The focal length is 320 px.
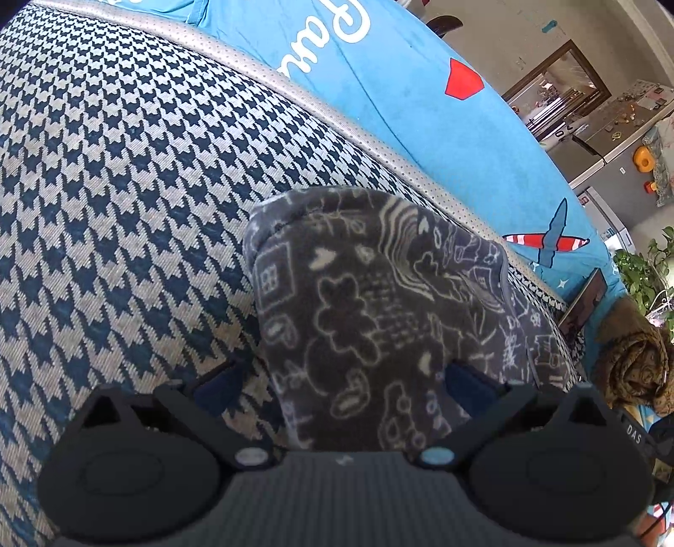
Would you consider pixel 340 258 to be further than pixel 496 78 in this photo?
No

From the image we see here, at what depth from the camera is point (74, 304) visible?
112mm

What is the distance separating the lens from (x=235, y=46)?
274mm

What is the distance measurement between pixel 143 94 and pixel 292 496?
0.955 feet

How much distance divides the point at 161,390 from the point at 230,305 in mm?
91

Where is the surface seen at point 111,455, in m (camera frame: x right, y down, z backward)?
(-0.053, 0.038, -0.049)

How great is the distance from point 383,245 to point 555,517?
0.139 meters

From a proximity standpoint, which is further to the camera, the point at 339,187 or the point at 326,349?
the point at 339,187

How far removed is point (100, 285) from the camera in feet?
0.412

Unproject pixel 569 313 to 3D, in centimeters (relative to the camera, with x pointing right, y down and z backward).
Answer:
(44.7, 4.5, -50.5)

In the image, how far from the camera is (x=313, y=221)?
145 mm

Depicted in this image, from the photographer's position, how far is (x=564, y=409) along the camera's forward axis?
67mm

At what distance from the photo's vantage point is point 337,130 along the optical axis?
0.327m

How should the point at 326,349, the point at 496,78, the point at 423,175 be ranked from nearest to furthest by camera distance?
1. the point at 326,349
2. the point at 423,175
3. the point at 496,78

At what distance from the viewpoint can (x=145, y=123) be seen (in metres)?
0.177

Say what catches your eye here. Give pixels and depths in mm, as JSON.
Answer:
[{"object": "grey fleece garment", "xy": [379, 320], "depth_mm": 133}, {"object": "blue cover", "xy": [421, 105], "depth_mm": 335}]

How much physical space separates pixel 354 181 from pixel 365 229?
15.5 cm

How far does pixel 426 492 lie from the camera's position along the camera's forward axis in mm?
49
